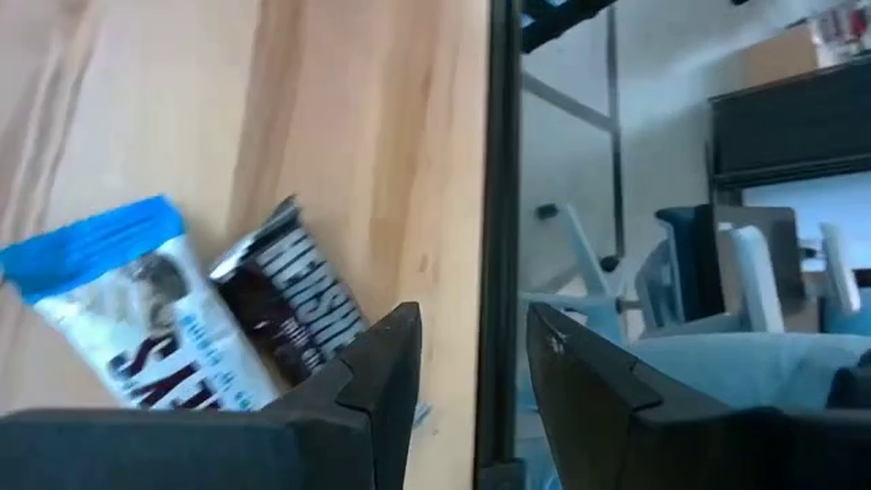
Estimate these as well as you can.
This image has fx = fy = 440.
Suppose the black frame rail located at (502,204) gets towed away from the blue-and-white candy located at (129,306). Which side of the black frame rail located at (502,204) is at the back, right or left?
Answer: left
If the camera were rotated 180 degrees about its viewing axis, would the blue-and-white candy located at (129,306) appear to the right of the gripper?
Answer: yes
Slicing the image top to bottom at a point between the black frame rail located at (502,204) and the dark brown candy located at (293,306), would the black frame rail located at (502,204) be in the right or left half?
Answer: right
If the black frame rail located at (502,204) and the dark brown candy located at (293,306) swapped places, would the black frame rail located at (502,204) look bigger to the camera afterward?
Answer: yes
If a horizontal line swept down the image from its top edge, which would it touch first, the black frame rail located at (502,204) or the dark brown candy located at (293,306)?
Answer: the black frame rail
